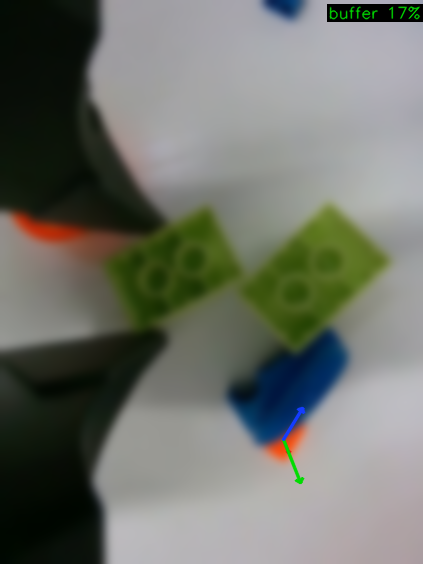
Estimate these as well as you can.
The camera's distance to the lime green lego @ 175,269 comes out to 5 inches.
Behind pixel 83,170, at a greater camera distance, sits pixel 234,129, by 3 inches.
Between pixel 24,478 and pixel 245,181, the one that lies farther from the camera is pixel 245,181.
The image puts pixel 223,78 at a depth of 6 inches.
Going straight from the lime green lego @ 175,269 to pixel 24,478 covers 4 inches.
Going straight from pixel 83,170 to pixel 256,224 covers 4 inches.
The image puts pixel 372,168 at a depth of 6 inches.
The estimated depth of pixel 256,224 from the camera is 6 inches.
